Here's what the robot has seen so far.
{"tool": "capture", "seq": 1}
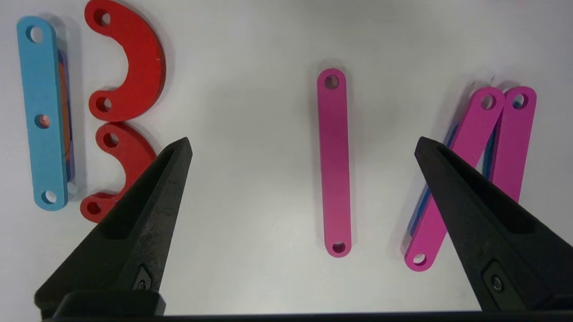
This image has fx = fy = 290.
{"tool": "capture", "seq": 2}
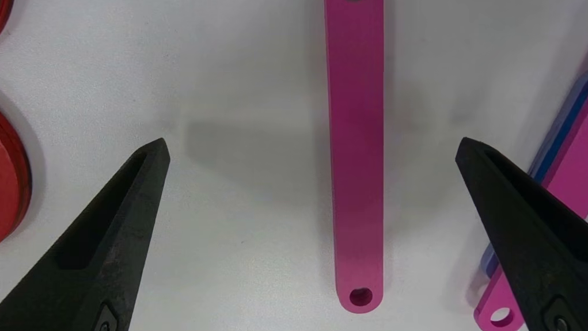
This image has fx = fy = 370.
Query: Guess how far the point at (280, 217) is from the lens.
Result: 14.2 centimeters
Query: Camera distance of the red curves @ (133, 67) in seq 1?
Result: 17.3 centimeters
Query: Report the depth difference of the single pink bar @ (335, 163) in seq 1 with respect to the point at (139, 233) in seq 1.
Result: 11.4 centimeters
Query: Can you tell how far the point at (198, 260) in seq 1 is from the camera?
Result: 21.1 centimeters
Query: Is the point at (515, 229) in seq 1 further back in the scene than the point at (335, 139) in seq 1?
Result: No
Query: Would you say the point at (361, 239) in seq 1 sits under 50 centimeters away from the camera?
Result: Yes
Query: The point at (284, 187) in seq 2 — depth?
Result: 13.9 centimeters
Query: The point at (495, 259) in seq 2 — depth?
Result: 14.8 centimeters
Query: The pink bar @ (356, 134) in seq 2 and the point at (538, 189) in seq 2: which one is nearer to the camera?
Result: The point at (538, 189) in seq 2
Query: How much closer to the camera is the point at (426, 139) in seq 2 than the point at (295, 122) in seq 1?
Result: 5.5 centimeters
